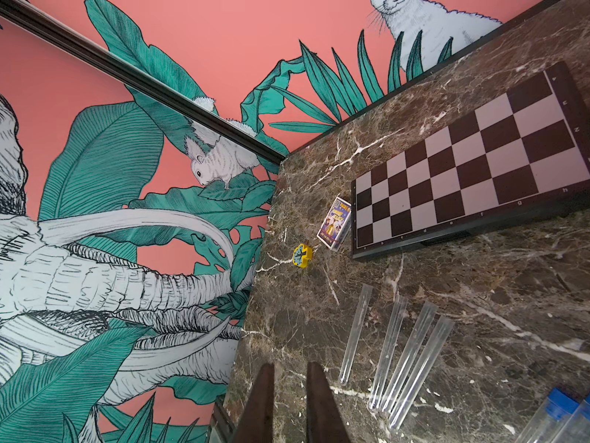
- fingers to the blue stopper at pixel column 561, row 407 forward along the gripper's pointing direction: 2.3 inches.
- required fingertip move to reach the chessboard at pixel column 517, row 165: Right 9.3 inches, up 1.1 inches, forward 7.8 inches.
- finger alignment to the blue stopper at pixel column 561, row 407: Right 8.7 inches, down 4.9 inches.
- the test tube at pixel column 367, row 289 sideways distance from gripper: Right 4.9 inches.
- fingertip plane to the test tube at pixel column 367, row 289: 9.9 inches.
